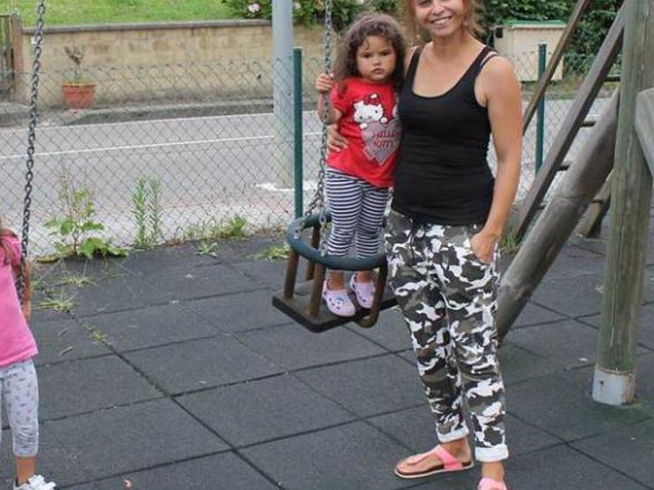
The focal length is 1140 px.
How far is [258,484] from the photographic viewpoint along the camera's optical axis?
3.92 meters

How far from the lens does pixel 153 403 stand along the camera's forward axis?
463 centimetres

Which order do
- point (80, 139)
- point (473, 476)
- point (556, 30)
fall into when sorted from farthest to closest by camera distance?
point (556, 30) > point (80, 139) > point (473, 476)

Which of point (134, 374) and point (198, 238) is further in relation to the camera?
point (198, 238)

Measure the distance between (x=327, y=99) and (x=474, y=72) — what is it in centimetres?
70

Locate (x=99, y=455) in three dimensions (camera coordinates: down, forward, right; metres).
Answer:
(0.77, 4.12, -0.83)

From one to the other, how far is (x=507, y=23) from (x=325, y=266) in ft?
55.4

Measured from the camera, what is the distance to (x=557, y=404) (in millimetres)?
4719

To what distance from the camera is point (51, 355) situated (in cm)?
520

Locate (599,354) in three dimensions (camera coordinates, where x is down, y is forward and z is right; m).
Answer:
(0.44, 4.69, 1.10)

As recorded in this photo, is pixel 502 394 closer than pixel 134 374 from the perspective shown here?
Yes

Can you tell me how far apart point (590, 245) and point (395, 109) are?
401 cm

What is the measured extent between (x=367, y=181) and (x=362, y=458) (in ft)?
3.31

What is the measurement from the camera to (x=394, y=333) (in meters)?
5.61

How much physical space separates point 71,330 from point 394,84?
251 centimetres

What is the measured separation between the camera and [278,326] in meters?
5.70

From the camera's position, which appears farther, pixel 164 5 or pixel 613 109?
pixel 164 5

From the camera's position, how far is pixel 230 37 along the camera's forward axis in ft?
60.1

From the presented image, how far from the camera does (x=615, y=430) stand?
4.46m

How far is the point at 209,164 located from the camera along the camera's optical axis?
1188 cm

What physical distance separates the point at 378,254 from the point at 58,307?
273 cm

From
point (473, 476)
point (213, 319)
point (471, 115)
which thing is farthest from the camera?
point (213, 319)

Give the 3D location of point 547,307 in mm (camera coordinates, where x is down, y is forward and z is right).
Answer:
(329, 6105, 1160)
